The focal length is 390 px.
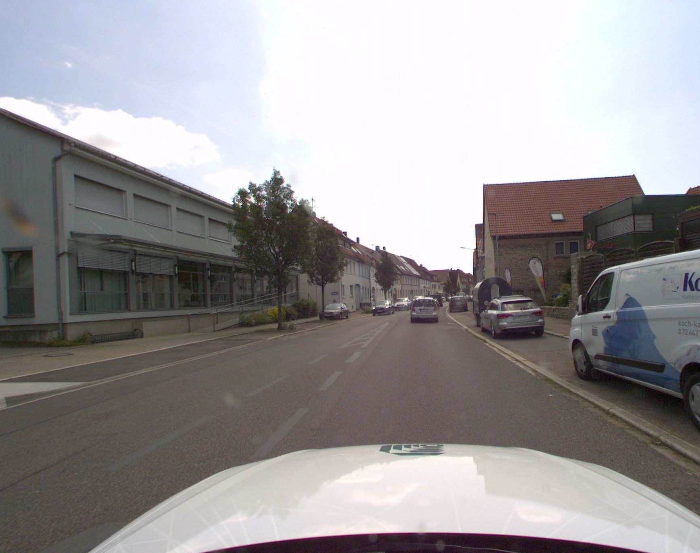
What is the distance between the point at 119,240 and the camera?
713 inches

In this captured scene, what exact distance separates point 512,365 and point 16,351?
55.4 ft

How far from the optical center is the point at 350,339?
1522 cm

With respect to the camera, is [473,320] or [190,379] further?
[473,320]

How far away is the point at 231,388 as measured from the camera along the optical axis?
7605mm

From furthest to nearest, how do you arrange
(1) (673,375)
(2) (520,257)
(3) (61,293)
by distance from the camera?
(2) (520,257) → (3) (61,293) → (1) (673,375)

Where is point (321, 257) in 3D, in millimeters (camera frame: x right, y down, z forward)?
(-1933, -1382, 30432)

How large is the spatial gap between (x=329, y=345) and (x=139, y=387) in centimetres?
602

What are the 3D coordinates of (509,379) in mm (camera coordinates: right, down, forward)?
(2904, 1832, 6619)

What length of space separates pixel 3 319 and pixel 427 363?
18079mm

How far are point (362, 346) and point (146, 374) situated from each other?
572 cm

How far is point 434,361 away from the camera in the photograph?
869 centimetres

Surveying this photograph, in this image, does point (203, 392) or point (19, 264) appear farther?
point (19, 264)

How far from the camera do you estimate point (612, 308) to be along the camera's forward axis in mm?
5290

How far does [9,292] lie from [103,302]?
302cm

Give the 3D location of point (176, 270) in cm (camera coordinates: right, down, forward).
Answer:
(-937, -27, 2328)

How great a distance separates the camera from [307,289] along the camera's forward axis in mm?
44635

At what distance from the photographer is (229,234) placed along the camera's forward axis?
28956 mm

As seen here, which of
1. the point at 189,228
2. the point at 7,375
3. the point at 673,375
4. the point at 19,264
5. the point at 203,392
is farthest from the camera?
the point at 189,228

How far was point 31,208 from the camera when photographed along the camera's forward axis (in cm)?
1780

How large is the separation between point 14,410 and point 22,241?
13.2 meters

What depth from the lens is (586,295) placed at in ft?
20.6
